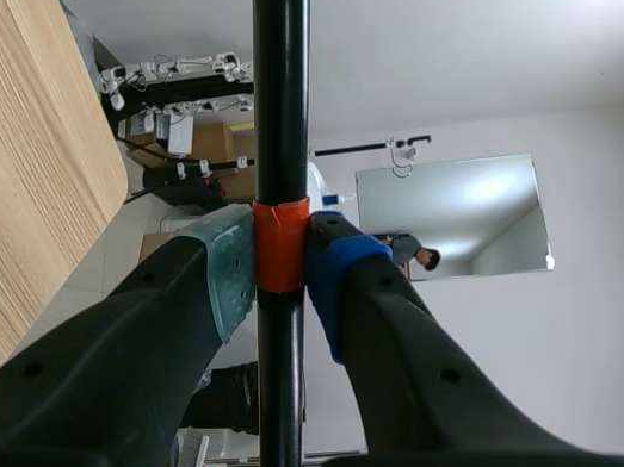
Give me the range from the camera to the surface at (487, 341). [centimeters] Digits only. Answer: 223.4
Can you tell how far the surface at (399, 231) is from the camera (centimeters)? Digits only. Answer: 239.7
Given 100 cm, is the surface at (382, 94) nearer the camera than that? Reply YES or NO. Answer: NO
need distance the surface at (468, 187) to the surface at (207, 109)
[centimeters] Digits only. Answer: 134.5
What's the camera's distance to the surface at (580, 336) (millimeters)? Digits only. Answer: 2169
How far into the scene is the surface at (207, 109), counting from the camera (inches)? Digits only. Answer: 75.4
